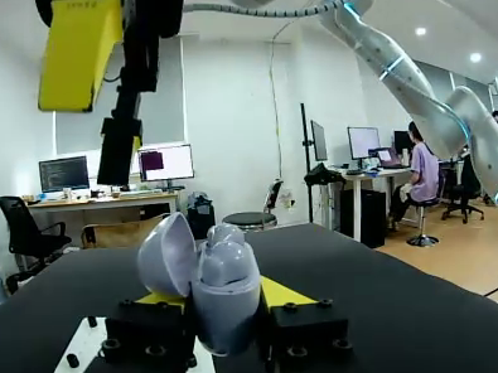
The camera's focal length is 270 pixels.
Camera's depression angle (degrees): 5
